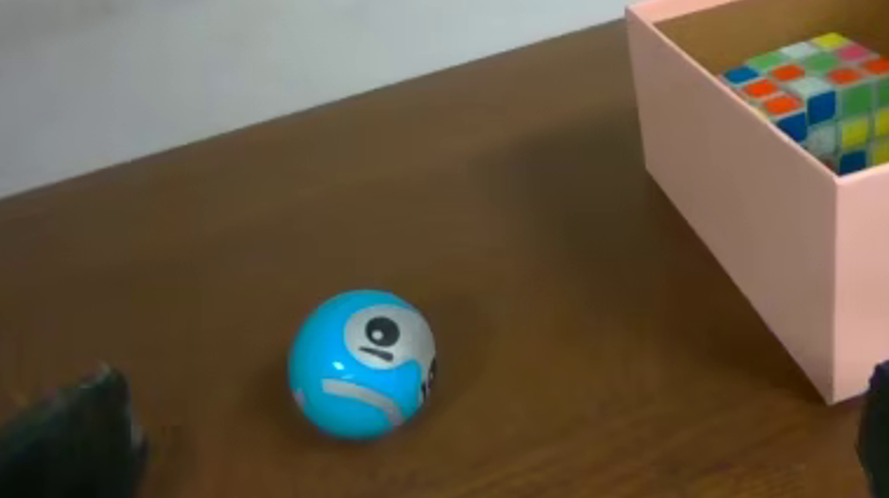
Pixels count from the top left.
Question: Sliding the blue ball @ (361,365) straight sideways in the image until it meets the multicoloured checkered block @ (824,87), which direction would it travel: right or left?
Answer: Right

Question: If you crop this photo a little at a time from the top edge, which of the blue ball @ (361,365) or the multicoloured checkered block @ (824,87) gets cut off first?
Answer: The multicoloured checkered block

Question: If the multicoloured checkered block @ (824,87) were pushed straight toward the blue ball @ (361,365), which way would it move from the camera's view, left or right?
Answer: Left

